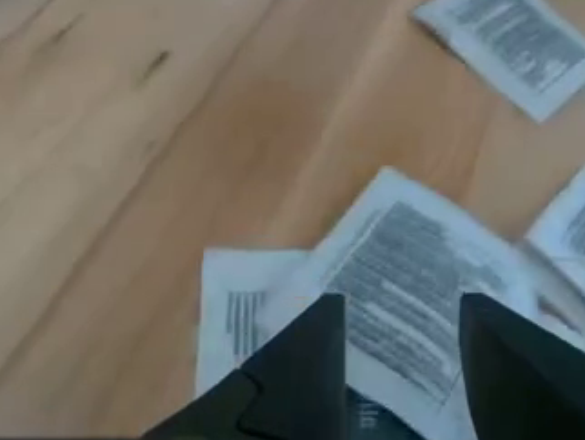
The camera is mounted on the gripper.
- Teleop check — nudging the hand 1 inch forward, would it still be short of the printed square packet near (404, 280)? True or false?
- true
